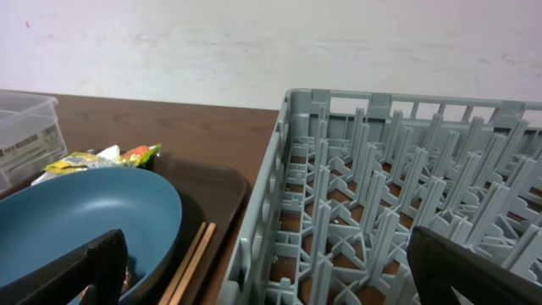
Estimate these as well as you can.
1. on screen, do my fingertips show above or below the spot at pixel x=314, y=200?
below
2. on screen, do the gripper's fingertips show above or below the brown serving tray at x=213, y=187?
below
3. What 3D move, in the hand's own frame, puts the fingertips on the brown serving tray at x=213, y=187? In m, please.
0.078 m to the left, then 0.134 m down, then 0.255 m forward
